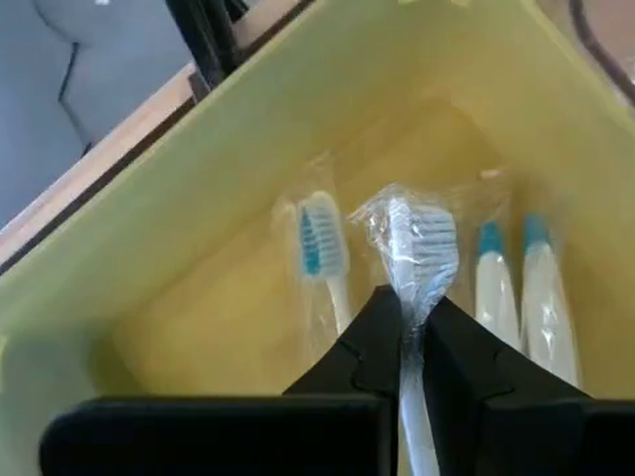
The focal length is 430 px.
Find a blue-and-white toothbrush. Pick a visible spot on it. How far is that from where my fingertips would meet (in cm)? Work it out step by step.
Where the fingertips would meet: at (408, 316), depth ≈ 11.0 cm
Blue-and-white toothbrush: at (496, 317), depth ≈ 13.5 cm
Forward = object depth - fingertip depth = 13.5 - 11.0 = 2.5 cm
Right of the fingertips ≈ 3.0 cm
Down from the fingertips ≈ 0.5 cm
Distance = √(forward² + right² + down²) = √(2.5² + 3.0² + 0.5²) = 3.9 cm
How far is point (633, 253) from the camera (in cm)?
14.1
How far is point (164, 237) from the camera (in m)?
0.150
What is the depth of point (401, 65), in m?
0.158
